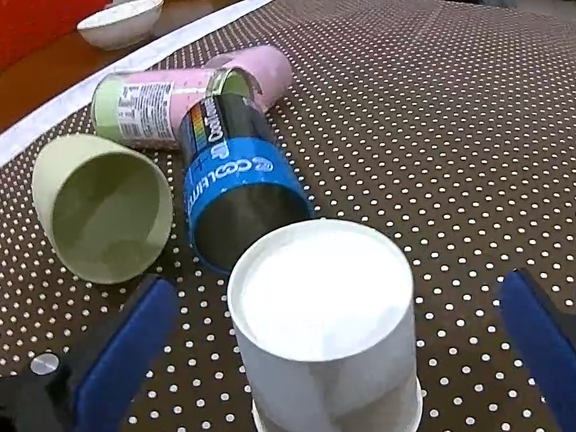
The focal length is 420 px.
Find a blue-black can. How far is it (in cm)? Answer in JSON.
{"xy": [242, 188], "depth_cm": 19.4}
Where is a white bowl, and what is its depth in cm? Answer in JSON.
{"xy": [126, 24], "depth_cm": 61.3}
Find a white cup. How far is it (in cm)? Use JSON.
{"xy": [321, 295], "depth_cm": 10.8}
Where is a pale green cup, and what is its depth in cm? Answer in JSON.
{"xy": [103, 203], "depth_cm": 23.6}
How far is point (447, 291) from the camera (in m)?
0.20
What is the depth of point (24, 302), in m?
0.20
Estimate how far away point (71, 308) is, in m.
0.20
